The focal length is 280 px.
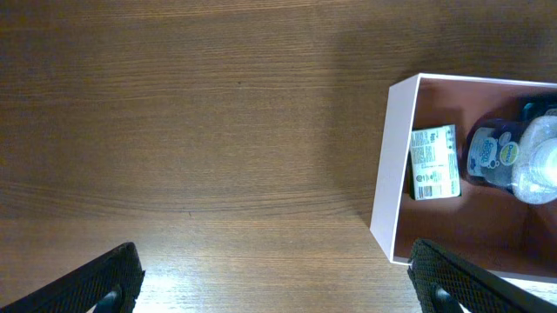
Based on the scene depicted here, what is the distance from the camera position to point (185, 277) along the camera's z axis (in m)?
0.412

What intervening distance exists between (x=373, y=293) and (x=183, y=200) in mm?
295

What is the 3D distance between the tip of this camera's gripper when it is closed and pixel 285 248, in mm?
311

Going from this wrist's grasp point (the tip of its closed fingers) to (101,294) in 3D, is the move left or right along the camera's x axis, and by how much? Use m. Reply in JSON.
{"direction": "left", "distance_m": 0.046}

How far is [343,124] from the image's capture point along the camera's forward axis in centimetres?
36.9

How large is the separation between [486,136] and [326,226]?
0.217 meters

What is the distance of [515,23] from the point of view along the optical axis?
33.7cm

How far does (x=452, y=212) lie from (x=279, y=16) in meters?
0.338

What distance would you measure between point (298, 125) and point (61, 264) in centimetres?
42.0

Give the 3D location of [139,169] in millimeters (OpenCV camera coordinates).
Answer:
(-201, 17, 402)

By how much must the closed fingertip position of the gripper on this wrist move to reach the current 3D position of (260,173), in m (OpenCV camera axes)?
(-0.025, -0.012, 0.290)

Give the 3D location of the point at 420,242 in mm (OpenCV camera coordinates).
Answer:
(45, 27, 91)

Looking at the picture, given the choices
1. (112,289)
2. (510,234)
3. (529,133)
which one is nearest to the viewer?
(112,289)

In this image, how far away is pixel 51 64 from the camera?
1.317 ft

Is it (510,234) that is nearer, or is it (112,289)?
(112,289)

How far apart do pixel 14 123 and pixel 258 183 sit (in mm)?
376

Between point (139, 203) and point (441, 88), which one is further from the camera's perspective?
point (139, 203)

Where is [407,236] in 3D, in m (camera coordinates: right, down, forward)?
(0.167, 0.103, 0.368)

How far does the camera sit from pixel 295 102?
37.2 centimetres

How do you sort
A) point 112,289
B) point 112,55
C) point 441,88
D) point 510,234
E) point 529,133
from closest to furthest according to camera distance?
point 112,289
point 529,133
point 441,88
point 510,234
point 112,55

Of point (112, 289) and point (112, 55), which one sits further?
point (112, 55)

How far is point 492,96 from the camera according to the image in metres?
0.333

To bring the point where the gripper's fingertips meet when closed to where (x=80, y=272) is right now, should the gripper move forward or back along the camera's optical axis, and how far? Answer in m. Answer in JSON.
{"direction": "back", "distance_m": 0.025}

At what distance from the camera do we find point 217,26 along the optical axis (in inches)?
14.68

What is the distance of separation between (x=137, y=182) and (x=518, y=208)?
1.671ft

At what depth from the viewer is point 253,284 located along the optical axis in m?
0.402

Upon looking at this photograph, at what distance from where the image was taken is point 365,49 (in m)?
0.357
